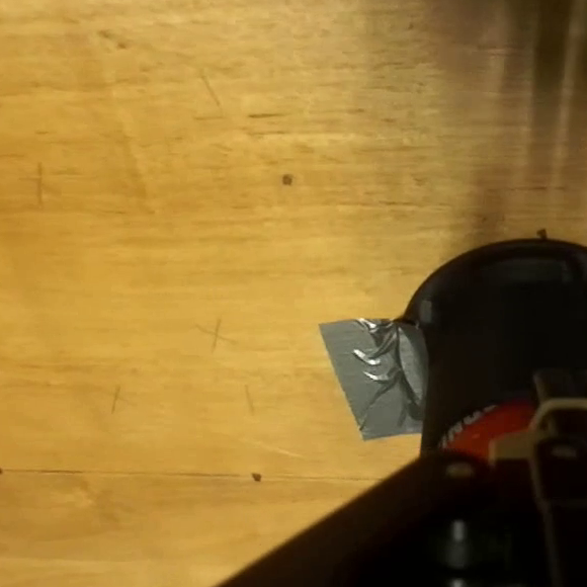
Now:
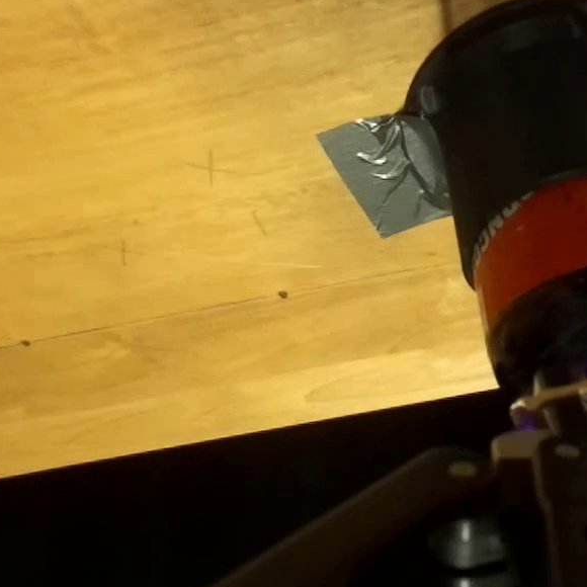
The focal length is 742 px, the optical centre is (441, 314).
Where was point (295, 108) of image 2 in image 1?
[303, 296]
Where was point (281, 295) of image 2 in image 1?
[255, 477]
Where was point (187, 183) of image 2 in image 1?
[191, 344]
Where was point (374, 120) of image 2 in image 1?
[374, 322]
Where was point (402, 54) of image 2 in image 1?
[409, 267]
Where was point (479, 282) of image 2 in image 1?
hidden
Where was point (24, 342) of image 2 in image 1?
out of view
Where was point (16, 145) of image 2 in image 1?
[49, 276]
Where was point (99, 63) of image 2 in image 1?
[141, 220]
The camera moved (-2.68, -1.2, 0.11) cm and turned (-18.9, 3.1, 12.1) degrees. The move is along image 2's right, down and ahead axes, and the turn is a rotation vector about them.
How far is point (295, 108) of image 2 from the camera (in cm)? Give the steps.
Match in image 1: (303, 296)
Lens distortion: small
Without the rotation = (303, 296) rotated by (18.9, -3.1, -12.1) degrees = (224, 77)
Parallax in x = 224 - 295 = -71 px
Pixels from centre = 224 - 441 = -217 px
Depth = (focal length × move right - pixels from centre × move ahead) / parallax = (742 × (-2.68) - (-217) × 0.11) / (-71) = (-1988.56 - (-23.87)) / (-71) = -1964.69 / (-71) = 27.7 cm
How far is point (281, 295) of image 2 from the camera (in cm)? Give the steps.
Match in image 1: (255, 477)
Lens distortion: small
Without the rotation = (255, 477) rotated by (18.9, -3.1, -12.1) degrees = (229, 271)
Parallax in x = 229 - 281 = -52 px
Pixels from centre = 229 - 441 = -212 px
Depth = (focal length × move right - pixels from centre × move ahead) / parallax = (742 × (-2.68) - (-212) × 0.11) / (-52) = (-1988.56 - (-23.32)) / (-52) = -1965.24 / (-52) = 37.8 cm
